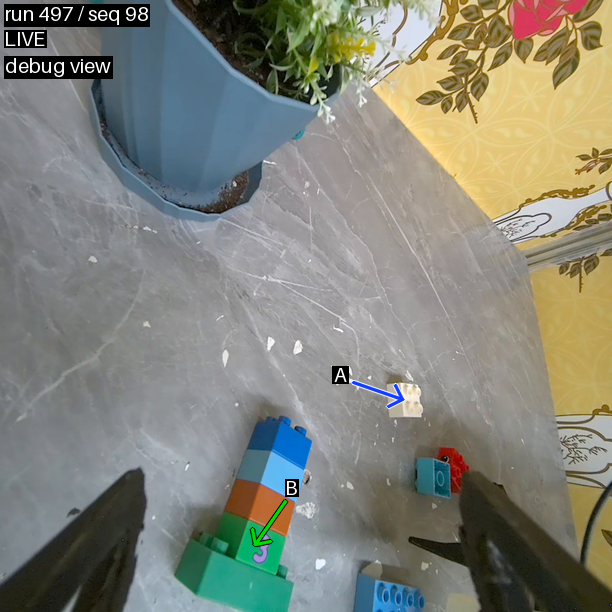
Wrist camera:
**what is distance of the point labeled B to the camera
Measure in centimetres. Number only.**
20.1

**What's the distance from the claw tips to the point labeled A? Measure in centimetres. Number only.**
28.1

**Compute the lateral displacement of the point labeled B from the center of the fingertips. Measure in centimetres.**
left by 2.5

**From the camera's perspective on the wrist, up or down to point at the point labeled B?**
down

